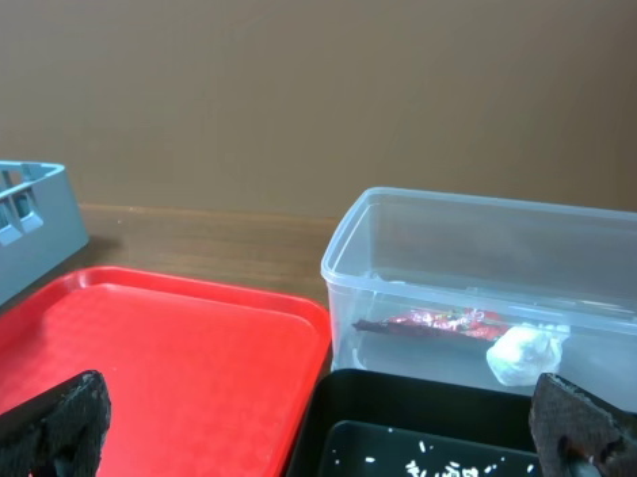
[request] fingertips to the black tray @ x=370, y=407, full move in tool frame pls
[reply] Right 3.5 cm / down 16.8 cm / forward 15.7 cm
